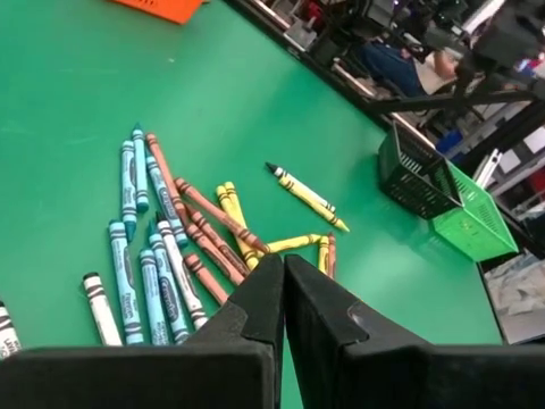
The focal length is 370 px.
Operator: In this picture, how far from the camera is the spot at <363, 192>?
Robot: 49.3 cm.
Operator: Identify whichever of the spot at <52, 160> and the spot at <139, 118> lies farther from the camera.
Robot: The spot at <139, 118>.
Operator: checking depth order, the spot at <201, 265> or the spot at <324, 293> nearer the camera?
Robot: The spot at <324, 293>.
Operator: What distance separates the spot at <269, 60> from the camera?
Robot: 60.0 cm.
